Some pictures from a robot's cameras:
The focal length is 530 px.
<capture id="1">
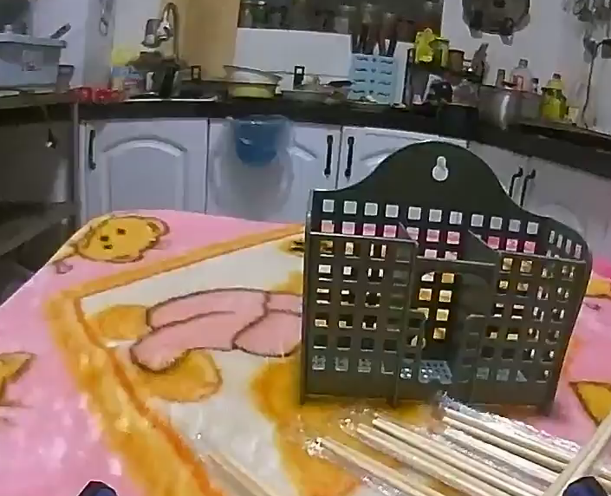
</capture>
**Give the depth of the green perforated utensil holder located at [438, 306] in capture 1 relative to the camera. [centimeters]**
33.4

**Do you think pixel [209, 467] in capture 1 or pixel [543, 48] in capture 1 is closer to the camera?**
pixel [209, 467] in capture 1

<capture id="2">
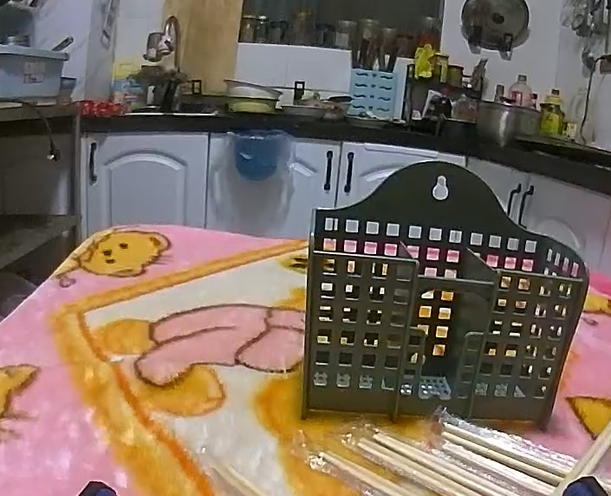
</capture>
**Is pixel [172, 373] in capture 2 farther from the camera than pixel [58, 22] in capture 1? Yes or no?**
no

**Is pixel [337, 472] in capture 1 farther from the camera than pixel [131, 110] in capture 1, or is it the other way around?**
pixel [131, 110] in capture 1

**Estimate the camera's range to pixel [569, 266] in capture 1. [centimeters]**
30.4

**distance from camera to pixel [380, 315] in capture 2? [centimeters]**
31.8

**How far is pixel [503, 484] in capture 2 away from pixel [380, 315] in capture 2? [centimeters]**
12.4

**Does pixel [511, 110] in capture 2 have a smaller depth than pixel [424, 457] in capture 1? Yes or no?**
no

